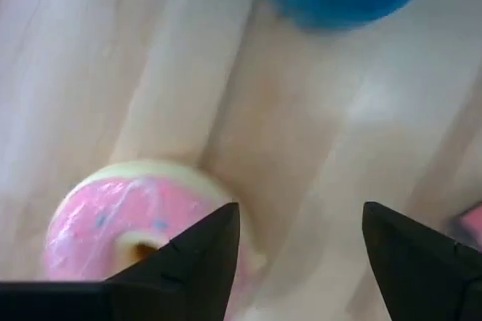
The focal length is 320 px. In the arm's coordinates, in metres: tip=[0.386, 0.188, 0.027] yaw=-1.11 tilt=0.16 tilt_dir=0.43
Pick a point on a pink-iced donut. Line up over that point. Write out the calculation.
Pink-iced donut: pixel (133, 236)
Spot straight below the gripper: (299, 193)
Error right in the image: about -0.065 m
Error up in the image: about -0.014 m
Image right, in the arm's axes = (cos(yaw), sin(yaw)) = (cos(-1.11), sin(-1.11)) = (0.445, -0.896)
Image up, in the arm's axes = (-sin(yaw), cos(yaw)) = (0.896, 0.445)
Move = error right * image right + error up * image up = -0.065 * (0.445, -0.896) + (-0.014) * (0.896, 0.445) = (-0.041, 0.052) m
New position = tip + move = (0.386, 0.188) + (-0.041, 0.052) = (0.345, 0.240) m
Length of the move = sqrt((-0.041)^2 + 0.052^2) = 0.066 m
Lined up to begin with (within 0.02 m)? 0.066 >= 0.02, so no
